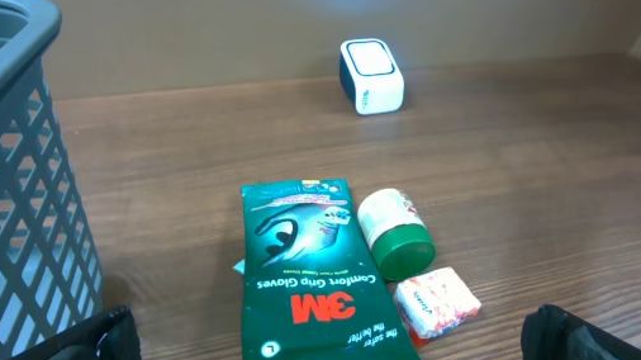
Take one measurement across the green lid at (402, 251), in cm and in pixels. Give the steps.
Real size ≈ 6.0 cm
Endpoints: (377, 262), (431, 240)
Size in the image = sqrt((431 - 377)^2 + (262 - 240)^2) = 58 px
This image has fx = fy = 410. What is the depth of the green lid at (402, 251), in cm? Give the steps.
Distance = focal length * real size / size in the image = 410 * 6.0 / 58 = 42.4 cm
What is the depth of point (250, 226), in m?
0.457
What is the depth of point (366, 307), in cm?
36.8
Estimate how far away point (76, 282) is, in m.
0.325
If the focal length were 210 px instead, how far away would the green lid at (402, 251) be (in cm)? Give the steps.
Distance = focal length * real size / size in the image = 210 * 6.0 / 58 = 21.7 cm
